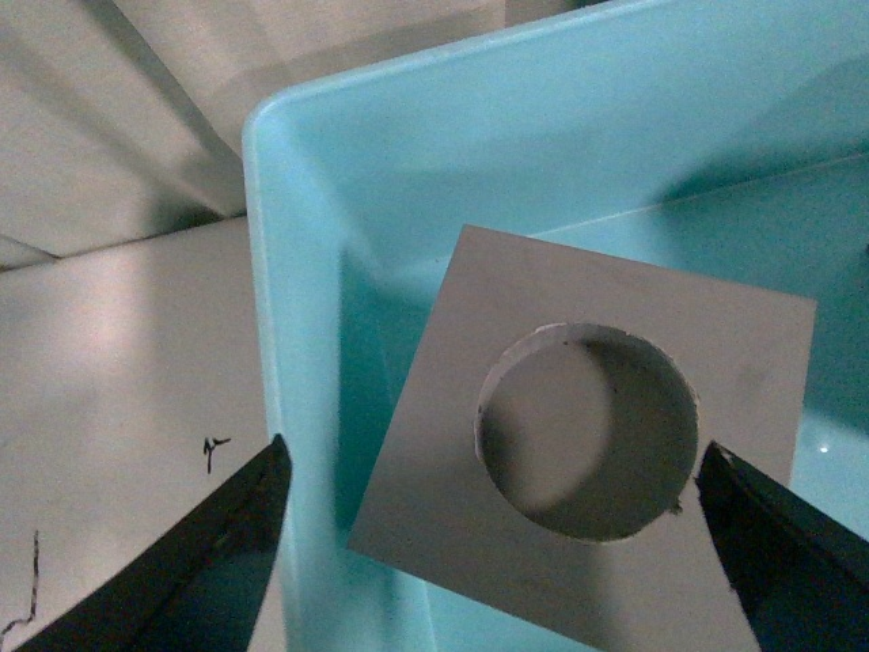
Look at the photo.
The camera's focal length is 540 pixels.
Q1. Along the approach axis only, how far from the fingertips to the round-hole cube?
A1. Close to 2.0 cm.

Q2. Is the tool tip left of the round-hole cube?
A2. Yes.

